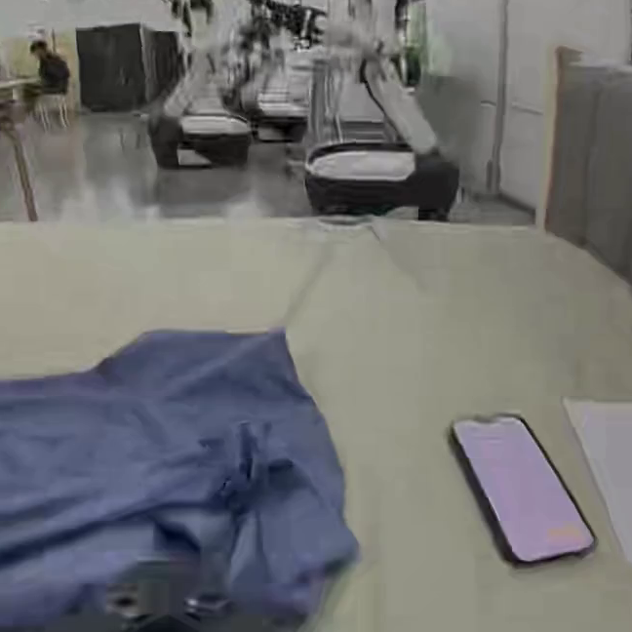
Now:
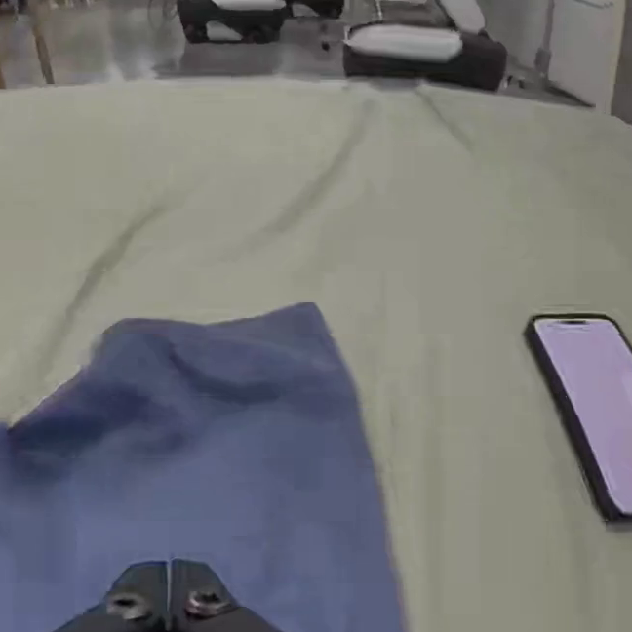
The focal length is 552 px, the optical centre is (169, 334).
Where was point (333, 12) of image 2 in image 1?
[295, 134]
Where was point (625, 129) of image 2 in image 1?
[555, 244]
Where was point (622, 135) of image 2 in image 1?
[551, 251]
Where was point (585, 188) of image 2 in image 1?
[509, 306]
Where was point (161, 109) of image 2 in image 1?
[138, 251]
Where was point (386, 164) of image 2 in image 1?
[339, 300]
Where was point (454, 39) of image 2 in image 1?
[407, 161]
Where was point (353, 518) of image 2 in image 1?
[314, 573]
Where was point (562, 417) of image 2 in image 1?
[474, 495]
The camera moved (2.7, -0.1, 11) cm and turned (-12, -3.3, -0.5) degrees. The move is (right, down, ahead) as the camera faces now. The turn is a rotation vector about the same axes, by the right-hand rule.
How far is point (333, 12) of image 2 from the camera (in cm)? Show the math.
Match in image 1: (295, 134)
Lens distortion: too large to triangulate
Depth ≈ 395.2 cm
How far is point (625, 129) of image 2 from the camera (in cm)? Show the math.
Match in image 1: (555, 244)
Lens distortion: too large to triangulate
Depth ≈ 65.0 cm
